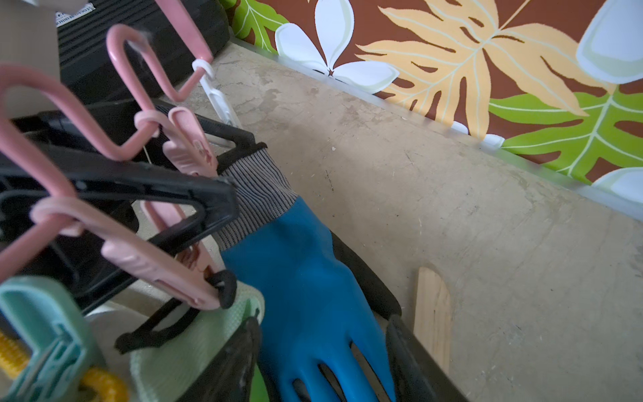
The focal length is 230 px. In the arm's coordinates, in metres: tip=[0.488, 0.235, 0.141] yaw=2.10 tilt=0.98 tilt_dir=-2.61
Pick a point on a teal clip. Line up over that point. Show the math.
Teal clip: at (61, 324)
Spot straight below the gripper: (321, 333)
Error right in the picture: about -0.088 m
Error up in the picture: about 0.000 m
Picture right, in the arm's axes = (cos(yaw), sin(yaw)) = (cos(2.10), sin(2.10)) = (-0.505, 0.863)
Picture up, in the arm's axes = (-sin(yaw), cos(yaw)) = (-0.863, -0.505)
Move = error right * picture right + error up * picture up = -0.088 * (-0.505, 0.863) + 0.000 * (-0.863, -0.505) = (0.044, -0.076) m
Target = tip + move = (0.488, 0.235) + (0.044, -0.076) = (0.532, 0.159) m
Length of the move = sqrt(0.044^2 + (-0.076)^2) = 0.088 m
Lined up before moving (within 0.02 m)? 0.088 >= 0.02, so no
